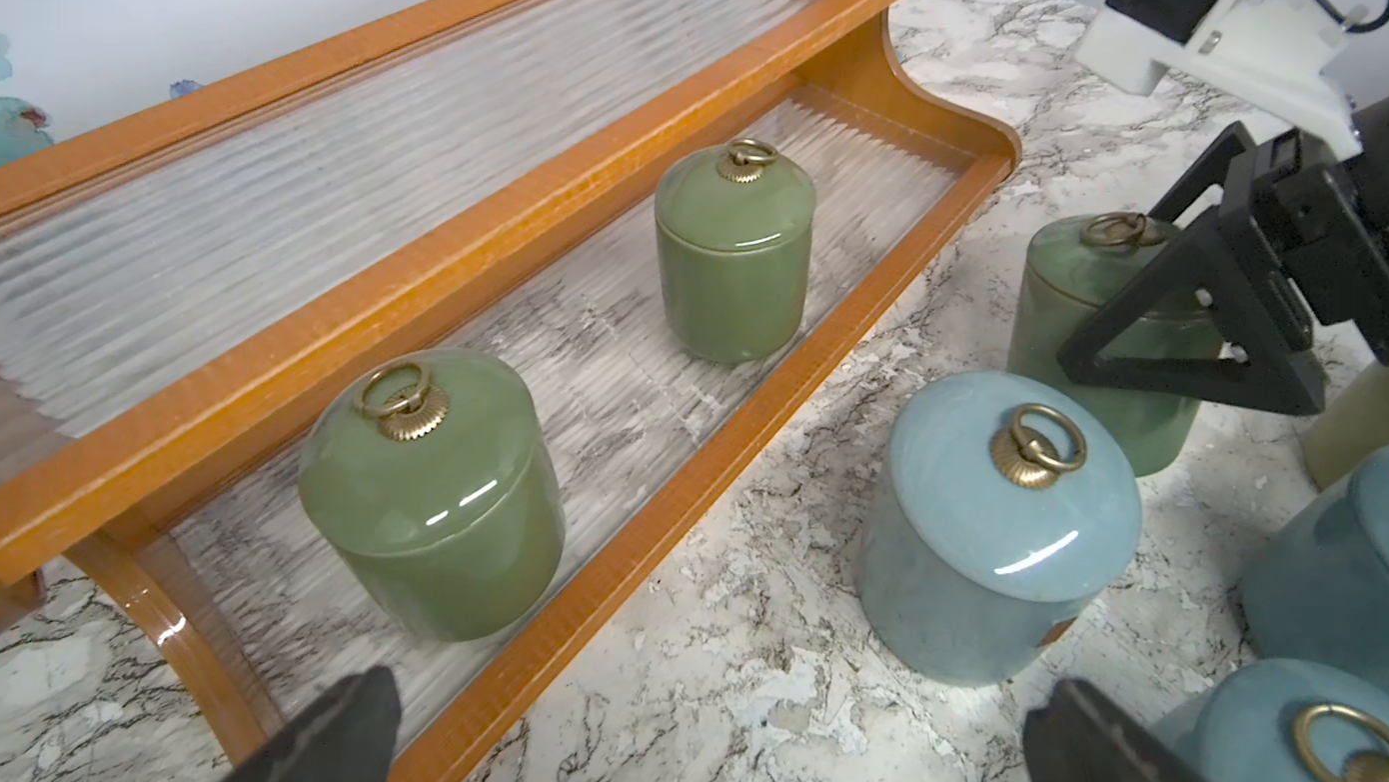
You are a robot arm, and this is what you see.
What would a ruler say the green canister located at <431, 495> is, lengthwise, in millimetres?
Judging from the image, the green canister located at <431, 495> is about 96 millimetres long.
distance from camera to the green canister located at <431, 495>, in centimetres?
The depth of the green canister located at <431, 495> is 20.0 centimetres.
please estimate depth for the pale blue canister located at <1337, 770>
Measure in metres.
Looking through the camera, the pale blue canister located at <1337, 770> is about 0.163 metres away.
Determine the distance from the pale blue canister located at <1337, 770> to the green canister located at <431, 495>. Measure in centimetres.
As the crow flies, the pale blue canister located at <1337, 770> to the green canister located at <431, 495> is 24.4 centimetres.
